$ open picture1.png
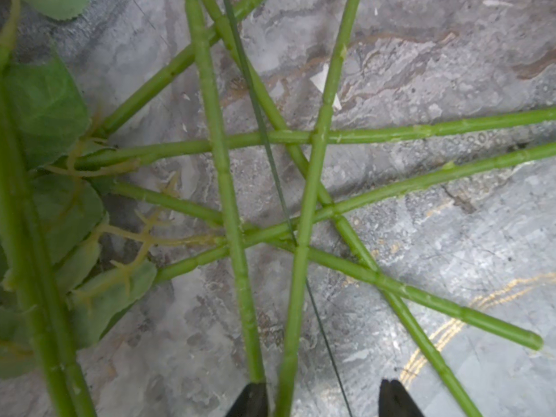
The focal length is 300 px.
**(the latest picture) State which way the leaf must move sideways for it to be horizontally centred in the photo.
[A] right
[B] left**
A

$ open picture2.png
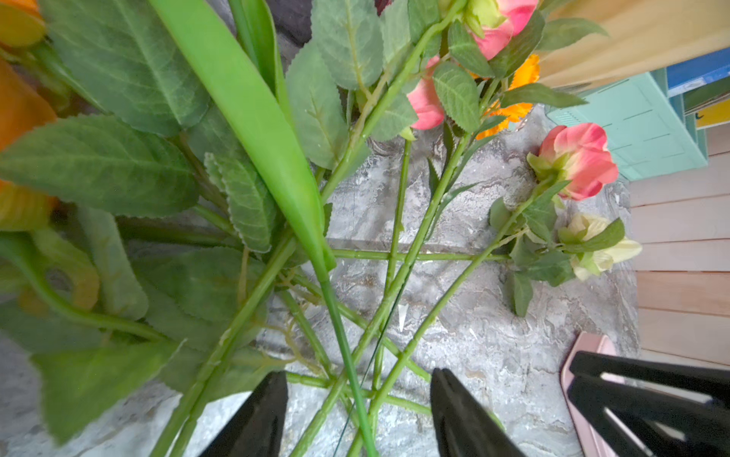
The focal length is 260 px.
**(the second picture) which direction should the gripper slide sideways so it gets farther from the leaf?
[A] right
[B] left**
A

